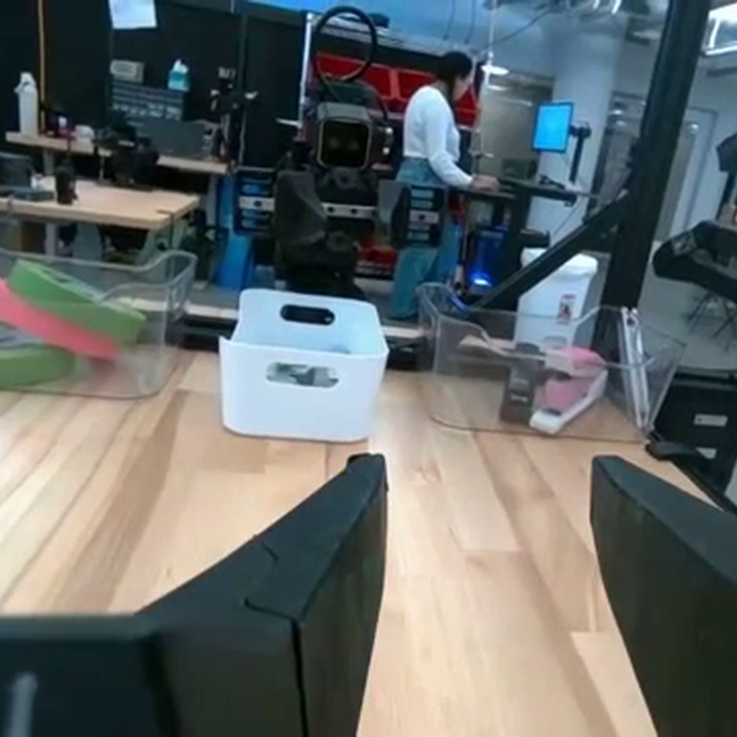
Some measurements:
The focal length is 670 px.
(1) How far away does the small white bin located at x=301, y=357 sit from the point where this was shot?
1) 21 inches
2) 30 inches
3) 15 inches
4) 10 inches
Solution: 1) 21 inches
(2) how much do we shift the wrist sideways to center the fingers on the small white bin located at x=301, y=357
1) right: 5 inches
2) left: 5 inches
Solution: 2) left: 5 inches
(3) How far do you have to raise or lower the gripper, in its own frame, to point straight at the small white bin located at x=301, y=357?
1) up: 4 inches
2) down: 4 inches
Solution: 2) down: 4 inches
